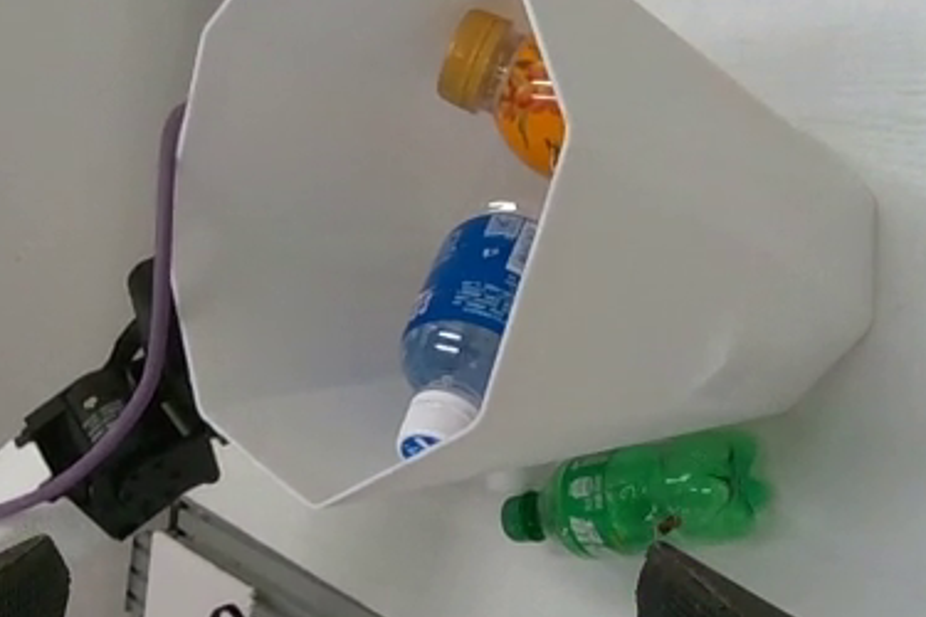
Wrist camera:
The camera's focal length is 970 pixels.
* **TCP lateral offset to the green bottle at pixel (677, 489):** Right: 15.4 cm
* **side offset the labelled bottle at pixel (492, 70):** Right: 4.7 cm
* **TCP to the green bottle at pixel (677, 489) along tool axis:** 21.8 cm
